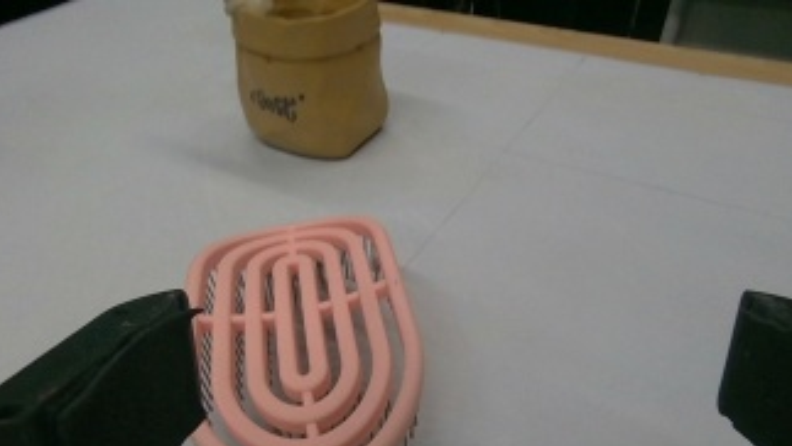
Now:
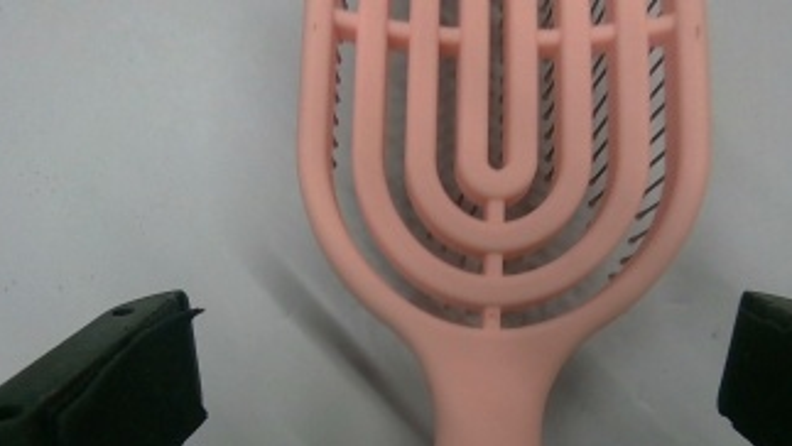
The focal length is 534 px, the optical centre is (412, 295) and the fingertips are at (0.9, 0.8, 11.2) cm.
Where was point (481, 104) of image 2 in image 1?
[290, 347]
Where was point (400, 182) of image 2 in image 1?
[247, 401]
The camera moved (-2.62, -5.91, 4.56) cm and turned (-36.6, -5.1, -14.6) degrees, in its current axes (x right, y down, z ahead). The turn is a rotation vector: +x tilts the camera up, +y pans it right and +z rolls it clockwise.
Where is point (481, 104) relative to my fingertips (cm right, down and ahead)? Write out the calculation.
Same point in image 1: (290, 347)
Lens distortion: small
Without the rotation = (290, 347) rotated by (36.6, 5.1, 14.6) degrees = (362, -55)
Parallax in y = -55 - 104 = -159 px
Pixels from centre = -55 - 295 = -350 px
Depth = (focal length · move down - pixels from centre · move ahead) / parallax = (534 · (-5.91) - (-350) · 4.56) / (-159) = (-3155.94 - (-1596)) / (-159) = -1559.94 / (-159) = 9.8 cm
Right of the camera = (x - centre x) · depth / focal length = (481 - 412) · 9.8 / 534 = 1.3 cm
Down from the camera = (y - centre y) · depth / focal length = (104 - 295) · 9.8 / 534 = -3.5 cm
From the fingertips = (right, down, depth) - fingertips = (1.3, -3.5, 9.8) - (0.9, 0.8, 11.2) = (0.4, -4.3, -1.4) cm
Between the fingers? no
